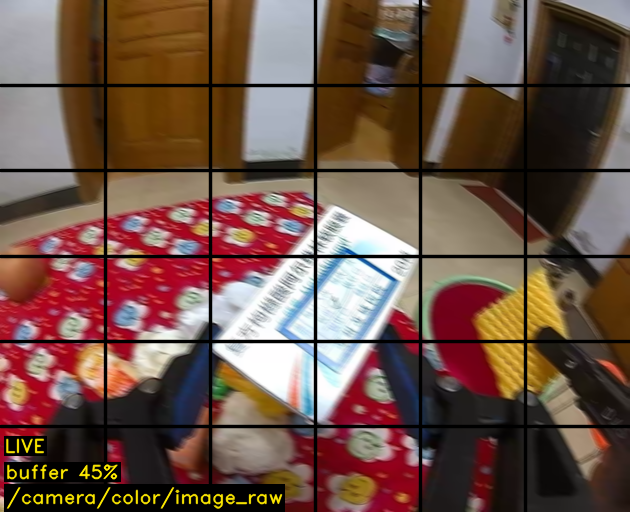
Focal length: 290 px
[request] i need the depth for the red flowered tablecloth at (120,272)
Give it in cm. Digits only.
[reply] 28
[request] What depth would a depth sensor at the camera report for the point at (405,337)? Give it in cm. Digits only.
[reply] 28
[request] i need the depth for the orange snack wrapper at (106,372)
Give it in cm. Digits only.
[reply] 18
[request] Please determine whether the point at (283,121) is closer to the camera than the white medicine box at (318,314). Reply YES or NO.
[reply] NO
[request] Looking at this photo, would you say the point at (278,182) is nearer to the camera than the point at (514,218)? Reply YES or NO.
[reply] YES
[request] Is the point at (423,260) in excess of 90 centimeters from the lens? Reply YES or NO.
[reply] YES
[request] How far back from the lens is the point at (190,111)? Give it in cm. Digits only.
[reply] 138
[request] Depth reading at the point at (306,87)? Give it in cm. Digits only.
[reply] 133
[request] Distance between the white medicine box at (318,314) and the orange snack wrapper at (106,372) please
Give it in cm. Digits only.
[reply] 20
